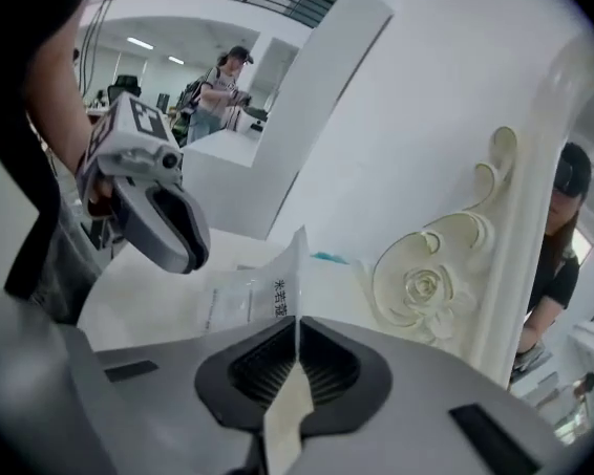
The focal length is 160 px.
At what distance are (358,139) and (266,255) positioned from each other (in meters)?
0.436

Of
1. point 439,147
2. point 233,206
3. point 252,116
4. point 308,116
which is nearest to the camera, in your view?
point 439,147

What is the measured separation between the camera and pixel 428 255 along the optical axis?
17.0 cm

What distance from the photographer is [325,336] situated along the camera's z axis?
78 mm

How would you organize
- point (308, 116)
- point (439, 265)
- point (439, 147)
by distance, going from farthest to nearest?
1. point (308, 116)
2. point (439, 147)
3. point (439, 265)

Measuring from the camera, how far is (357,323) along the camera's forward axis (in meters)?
0.201

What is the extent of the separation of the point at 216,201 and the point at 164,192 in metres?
0.819

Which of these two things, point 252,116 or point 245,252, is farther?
point 252,116

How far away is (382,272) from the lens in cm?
22.7

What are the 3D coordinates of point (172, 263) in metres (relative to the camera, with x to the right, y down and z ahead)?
(-0.094, 0.020, 0.102)

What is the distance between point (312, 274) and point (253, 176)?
2.409 ft

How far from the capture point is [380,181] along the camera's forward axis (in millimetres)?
323

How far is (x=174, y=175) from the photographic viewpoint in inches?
5.87

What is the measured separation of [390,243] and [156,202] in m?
0.346

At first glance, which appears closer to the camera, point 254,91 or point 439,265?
point 439,265

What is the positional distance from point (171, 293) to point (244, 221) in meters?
0.813

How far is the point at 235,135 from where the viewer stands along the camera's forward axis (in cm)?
121.5

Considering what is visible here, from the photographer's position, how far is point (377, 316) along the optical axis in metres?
0.214

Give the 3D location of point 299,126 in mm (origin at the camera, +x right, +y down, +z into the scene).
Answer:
(10, -536, 671)

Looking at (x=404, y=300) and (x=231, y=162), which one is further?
(x=231, y=162)

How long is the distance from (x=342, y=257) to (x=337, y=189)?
0.221m

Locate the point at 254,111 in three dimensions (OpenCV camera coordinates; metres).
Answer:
(-0.542, -1.582, 1.652)

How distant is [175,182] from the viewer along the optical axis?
0.156 meters
